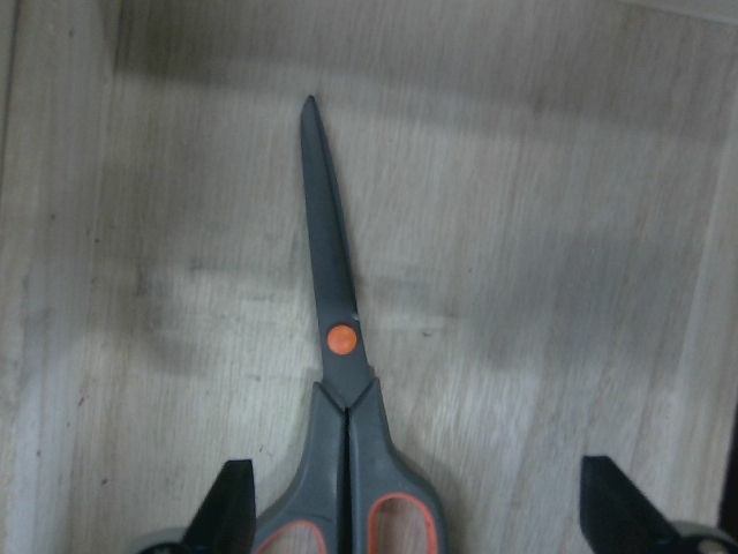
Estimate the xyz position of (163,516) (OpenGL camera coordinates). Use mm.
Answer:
(-76, -86, -191)

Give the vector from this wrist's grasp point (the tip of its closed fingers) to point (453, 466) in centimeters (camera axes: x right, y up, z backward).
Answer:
(1.7, -1.1, -3.5)

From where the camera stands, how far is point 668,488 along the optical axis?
0.661 feet

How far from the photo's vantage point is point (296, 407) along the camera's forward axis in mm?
190

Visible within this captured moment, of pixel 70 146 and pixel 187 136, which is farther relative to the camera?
pixel 187 136

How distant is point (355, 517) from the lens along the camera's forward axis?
0.186 metres

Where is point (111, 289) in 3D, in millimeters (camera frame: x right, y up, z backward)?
(-89, -4, -181)

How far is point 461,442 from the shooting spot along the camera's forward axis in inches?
7.65

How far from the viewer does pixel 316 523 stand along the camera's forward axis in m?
0.186

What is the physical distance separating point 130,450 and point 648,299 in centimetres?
19.3

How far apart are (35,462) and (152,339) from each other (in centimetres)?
4.9

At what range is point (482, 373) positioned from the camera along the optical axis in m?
0.192

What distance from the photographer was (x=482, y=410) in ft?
0.634

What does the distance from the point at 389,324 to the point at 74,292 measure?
0.103 meters

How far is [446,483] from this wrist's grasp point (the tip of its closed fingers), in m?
0.042

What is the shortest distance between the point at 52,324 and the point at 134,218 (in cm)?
4.2

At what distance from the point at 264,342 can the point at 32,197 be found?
8.2 cm

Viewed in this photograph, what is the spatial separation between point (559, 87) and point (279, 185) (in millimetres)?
102

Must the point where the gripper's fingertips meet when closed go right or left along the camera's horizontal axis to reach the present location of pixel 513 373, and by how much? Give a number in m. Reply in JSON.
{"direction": "right", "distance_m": 0.039}

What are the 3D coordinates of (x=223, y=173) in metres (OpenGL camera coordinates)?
(-0.051, 0.034, -0.179)

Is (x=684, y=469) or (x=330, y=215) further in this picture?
(x=684, y=469)

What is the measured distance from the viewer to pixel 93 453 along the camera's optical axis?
0.187 metres

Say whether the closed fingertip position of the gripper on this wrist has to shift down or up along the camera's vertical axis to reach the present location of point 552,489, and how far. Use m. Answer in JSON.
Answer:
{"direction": "down", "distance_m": 0.021}

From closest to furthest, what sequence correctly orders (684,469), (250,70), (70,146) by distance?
(70,146) → (250,70) → (684,469)

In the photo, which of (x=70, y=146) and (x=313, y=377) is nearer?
(x=70, y=146)

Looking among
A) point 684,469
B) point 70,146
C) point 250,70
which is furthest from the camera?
point 684,469

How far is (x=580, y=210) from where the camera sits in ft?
0.617
